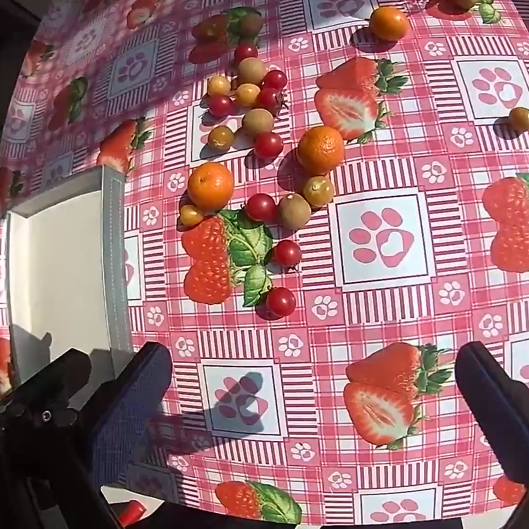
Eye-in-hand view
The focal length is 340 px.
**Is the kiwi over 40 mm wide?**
no

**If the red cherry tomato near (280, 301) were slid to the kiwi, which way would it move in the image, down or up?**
up

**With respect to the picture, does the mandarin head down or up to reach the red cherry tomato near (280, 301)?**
down

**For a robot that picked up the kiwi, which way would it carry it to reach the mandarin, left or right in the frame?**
left

